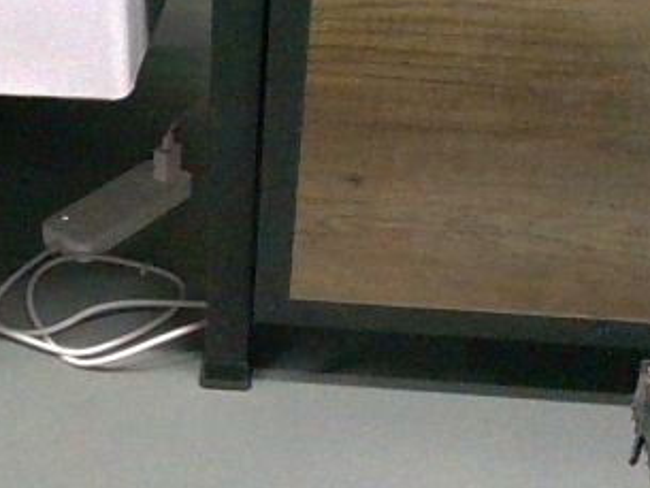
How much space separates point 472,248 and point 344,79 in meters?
0.19

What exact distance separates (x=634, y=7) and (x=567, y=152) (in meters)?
0.12

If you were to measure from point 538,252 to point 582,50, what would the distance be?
0.18 m

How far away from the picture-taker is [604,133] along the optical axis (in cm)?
69.1

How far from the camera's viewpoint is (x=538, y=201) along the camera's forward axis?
724 mm

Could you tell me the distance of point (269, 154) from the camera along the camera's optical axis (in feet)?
2.25

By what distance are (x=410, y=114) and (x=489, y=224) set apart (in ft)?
0.41

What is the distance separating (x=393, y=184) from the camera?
71.2 centimetres

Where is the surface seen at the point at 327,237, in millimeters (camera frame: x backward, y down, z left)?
(-734, -6, 0)

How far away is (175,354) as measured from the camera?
870mm

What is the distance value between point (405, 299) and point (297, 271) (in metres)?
0.10

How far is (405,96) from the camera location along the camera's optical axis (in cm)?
66.9

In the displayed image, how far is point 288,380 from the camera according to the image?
2.813 feet

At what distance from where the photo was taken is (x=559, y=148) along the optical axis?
2.290ft

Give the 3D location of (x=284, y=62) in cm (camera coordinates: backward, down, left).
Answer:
(-64.1, -13.7, 3.1)

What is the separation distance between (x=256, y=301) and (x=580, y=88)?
0.32 m

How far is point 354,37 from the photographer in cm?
63.7

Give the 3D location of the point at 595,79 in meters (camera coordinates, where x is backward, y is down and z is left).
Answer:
(-0.664, -0.124, -0.202)
